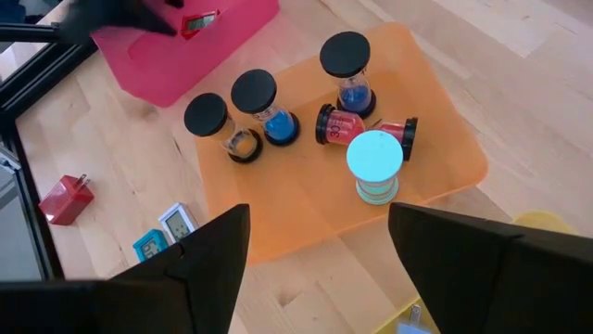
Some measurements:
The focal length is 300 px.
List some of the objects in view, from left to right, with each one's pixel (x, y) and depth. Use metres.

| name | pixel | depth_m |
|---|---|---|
| red digital timer | [66, 200] | 0.414 |
| teal digital timer | [155, 241] | 0.371 |
| pink bin | [157, 69] | 0.383 |
| white digital timer | [178, 222] | 0.371 |
| orange tray | [302, 193] | 0.351 |
| yellow bin | [537, 219] | 0.238 |

